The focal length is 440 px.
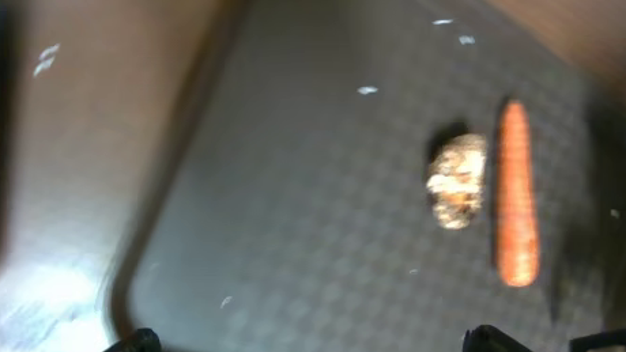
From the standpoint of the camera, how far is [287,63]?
0.898 feet

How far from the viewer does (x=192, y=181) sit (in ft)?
0.851

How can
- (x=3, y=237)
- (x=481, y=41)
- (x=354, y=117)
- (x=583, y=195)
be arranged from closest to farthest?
(x=3, y=237) < (x=354, y=117) < (x=481, y=41) < (x=583, y=195)

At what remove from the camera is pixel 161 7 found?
9.83 inches

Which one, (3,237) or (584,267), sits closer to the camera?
(3,237)

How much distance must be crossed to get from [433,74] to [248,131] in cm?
13.6

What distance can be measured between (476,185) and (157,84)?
0.734 feet

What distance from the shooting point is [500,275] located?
1.120 feet

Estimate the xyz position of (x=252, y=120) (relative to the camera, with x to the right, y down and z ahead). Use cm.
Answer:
(-3.6, -3.3, 26.9)

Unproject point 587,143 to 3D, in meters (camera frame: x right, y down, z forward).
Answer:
(0.227, -0.027, 0.363)

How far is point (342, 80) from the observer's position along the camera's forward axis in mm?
286

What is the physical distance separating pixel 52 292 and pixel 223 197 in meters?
0.106

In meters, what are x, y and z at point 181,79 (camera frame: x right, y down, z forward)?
(-0.075, -0.055, 0.255)

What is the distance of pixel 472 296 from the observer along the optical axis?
1.098ft

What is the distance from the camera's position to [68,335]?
24.3 centimetres

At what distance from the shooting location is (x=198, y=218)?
26.2cm

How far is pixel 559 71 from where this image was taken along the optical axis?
348mm

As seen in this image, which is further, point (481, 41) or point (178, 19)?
point (481, 41)

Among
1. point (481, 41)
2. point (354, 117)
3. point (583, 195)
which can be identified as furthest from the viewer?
point (583, 195)

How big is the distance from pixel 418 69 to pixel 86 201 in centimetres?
22.4

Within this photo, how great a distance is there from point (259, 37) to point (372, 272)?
170 millimetres

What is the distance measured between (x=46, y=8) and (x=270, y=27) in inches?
4.66

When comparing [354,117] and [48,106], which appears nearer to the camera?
[48,106]
